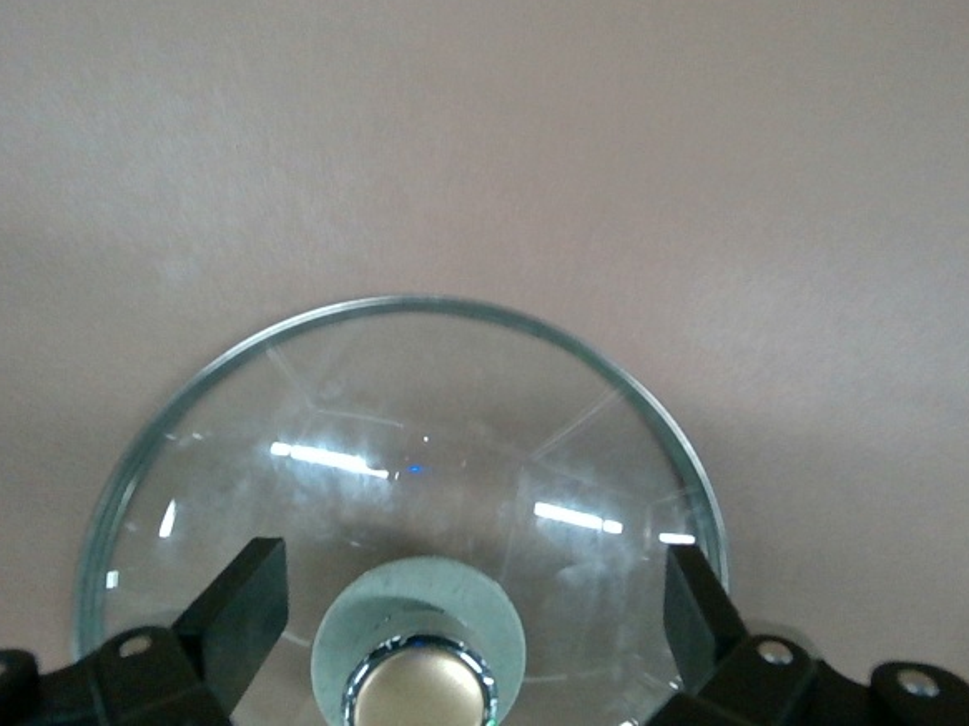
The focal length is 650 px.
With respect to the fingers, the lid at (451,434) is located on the left.
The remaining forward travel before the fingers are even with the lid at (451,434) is 8.3 centimeters.
